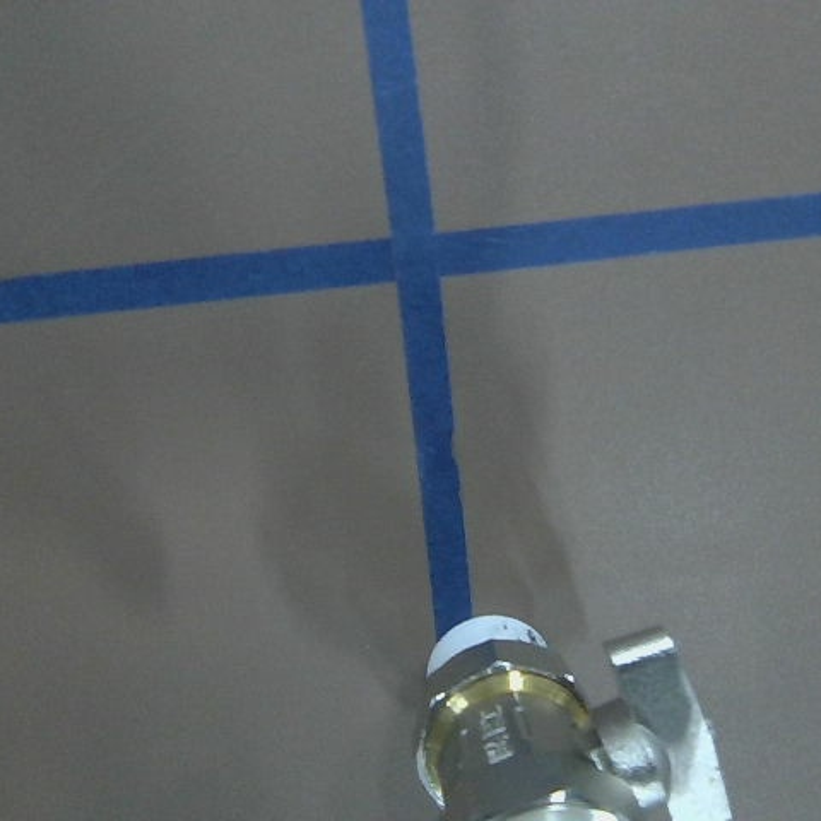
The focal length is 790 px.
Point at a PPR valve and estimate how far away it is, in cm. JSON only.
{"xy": [513, 748], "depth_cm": 15.2}
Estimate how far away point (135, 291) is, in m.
0.181
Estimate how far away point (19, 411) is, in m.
0.185
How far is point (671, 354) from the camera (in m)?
0.193
